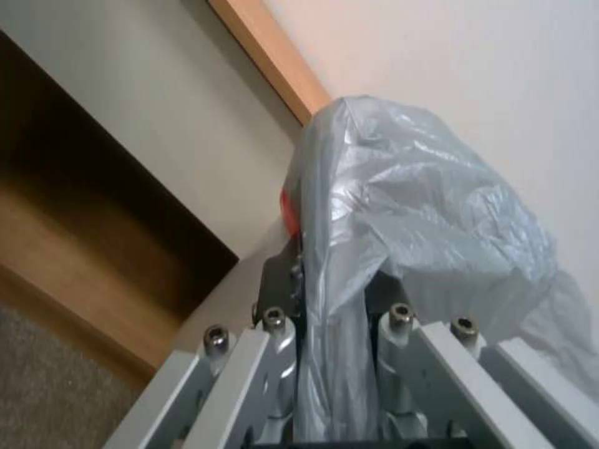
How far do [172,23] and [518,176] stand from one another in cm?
58.2

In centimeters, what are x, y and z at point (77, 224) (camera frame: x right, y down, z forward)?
(-37.1, -0.7, 50.1)

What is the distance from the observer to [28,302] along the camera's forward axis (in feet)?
1.399

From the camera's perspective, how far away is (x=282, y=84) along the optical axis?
0.701 feet

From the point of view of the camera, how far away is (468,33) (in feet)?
1.437

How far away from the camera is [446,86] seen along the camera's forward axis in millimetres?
472

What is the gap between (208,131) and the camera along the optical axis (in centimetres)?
26.1

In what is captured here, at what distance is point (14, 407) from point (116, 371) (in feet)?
0.402

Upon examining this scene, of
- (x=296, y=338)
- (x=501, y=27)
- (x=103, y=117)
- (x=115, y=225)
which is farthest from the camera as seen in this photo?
(x=115, y=225)

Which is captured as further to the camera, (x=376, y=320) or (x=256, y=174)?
(x=256, y=174)

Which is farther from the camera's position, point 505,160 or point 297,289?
point 505,160

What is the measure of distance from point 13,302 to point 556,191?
90.6cm

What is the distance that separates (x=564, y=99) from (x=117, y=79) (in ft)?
2.054

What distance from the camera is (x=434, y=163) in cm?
15.7

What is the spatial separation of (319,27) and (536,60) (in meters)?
0.334

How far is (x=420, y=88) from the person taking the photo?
0.476 metres

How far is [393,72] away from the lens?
1.572ft

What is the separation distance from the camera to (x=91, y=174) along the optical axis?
0.567 metres

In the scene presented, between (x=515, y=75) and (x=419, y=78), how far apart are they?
14.6cm

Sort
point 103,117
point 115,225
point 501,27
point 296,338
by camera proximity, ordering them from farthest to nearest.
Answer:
1. point 115,225
2. point 501,27
3. point 103,117
4. point 296,338

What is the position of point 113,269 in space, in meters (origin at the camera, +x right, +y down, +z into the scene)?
(-0.317, 0.051, 0.513)

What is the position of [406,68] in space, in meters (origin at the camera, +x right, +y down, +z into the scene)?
(0.169, -0.191, 0.474)

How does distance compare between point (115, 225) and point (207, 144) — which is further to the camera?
point (115, 225)
